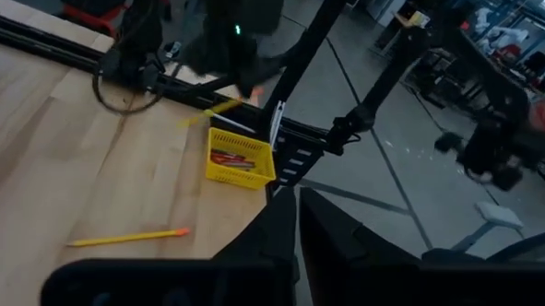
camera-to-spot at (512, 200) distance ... 3.70 m
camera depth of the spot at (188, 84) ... 0.80 m
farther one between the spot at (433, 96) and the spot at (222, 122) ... the spot at (433, 96)
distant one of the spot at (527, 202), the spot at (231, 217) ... the spot at (527, 202)
